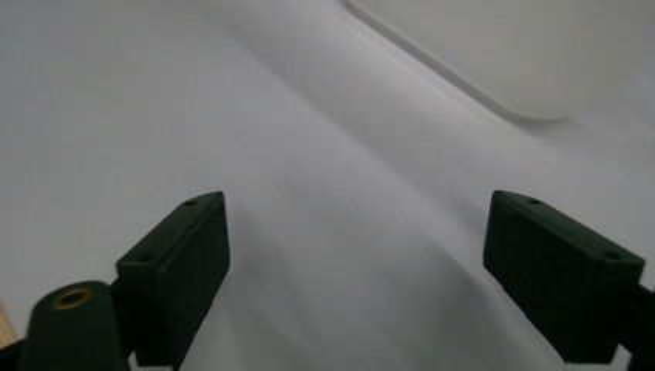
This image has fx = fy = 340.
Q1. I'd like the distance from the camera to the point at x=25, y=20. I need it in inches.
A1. 6.2

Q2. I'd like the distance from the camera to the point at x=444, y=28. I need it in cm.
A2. 13.9

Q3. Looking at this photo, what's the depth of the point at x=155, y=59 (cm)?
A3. 15.0

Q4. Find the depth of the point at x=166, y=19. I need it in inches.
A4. 6.5

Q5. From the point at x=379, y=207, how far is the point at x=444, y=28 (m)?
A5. 0.081

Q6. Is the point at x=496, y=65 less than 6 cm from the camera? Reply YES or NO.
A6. NO.

